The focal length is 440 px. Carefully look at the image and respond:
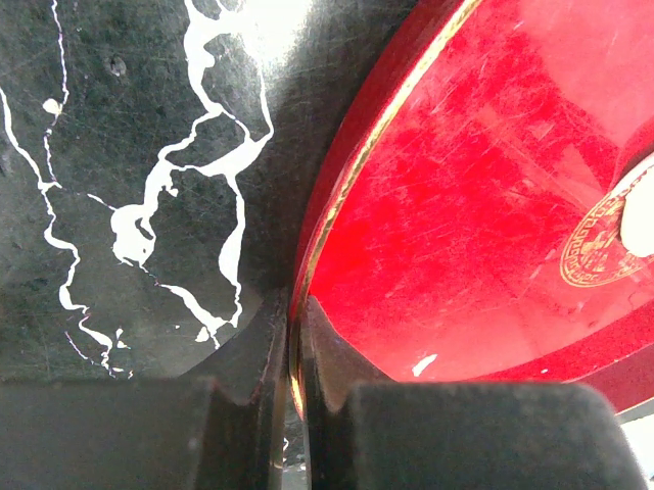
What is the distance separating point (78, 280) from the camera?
118 mm

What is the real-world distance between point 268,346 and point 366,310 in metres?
0.071

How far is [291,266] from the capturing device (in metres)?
0.142

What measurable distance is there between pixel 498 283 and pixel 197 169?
0.125 metres

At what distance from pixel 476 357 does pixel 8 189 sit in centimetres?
19.8

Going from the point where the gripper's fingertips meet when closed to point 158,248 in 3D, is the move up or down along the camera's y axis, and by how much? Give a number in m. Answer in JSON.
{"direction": "up", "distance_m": 0.018}

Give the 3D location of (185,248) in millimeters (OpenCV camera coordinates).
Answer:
(-40, 1, 123)

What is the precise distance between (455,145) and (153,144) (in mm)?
79

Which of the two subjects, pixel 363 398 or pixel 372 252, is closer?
pixel 363 398

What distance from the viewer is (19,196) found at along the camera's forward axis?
0.097 meters

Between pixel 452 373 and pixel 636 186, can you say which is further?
pixel 452 373

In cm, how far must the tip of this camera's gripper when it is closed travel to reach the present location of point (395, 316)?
4.4

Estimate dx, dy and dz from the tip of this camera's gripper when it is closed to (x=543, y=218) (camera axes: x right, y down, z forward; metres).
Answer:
(0.087, -0.028, 0.010)

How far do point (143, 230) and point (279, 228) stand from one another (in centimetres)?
3.8

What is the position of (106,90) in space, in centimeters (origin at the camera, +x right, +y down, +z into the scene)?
(-4.6, -3.2, 8.9)

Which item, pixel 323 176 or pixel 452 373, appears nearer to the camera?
pixel 323 176

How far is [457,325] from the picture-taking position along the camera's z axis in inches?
7.41

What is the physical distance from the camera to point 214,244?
0.125 meters

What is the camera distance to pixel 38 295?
0.117m

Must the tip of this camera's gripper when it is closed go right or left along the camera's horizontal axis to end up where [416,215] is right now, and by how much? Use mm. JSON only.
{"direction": "right", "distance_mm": 39}

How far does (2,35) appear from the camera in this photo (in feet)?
0.253

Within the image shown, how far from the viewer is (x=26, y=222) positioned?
0.102m

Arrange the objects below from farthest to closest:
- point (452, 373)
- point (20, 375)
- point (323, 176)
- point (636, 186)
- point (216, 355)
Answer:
point (452, 373)
point (636, 186)
point (20, 375)
point (323, 176)
point (216, 355)

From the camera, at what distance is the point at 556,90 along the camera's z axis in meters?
0.123

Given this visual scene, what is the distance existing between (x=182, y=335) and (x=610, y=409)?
134 millimetres

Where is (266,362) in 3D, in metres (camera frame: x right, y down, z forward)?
(-0.012, 0.023, 0.085)

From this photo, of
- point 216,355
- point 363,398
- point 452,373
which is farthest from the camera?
point 452,373
